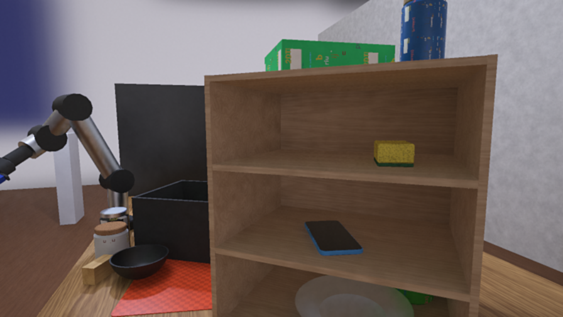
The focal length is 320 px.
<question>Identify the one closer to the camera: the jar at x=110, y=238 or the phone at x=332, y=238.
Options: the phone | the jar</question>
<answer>the phone</answer>
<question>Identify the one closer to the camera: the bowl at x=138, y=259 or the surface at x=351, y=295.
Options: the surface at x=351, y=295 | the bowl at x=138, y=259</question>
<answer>the surface at x=351, y=295</answer>
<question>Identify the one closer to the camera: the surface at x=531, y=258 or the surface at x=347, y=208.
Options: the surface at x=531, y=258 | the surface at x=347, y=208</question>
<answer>the surface at x=347, y=208</answer>
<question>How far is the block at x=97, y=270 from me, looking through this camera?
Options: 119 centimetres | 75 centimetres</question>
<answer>75 centimetres</answer>
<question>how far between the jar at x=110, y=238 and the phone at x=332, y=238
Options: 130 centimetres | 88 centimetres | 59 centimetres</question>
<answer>59 centimetres</answer>
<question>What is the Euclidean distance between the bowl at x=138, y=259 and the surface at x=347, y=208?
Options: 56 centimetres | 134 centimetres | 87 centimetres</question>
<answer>56 centimetres</answer>
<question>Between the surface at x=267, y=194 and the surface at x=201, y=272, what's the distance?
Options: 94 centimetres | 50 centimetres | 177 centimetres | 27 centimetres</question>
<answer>27 centimetres</answer>
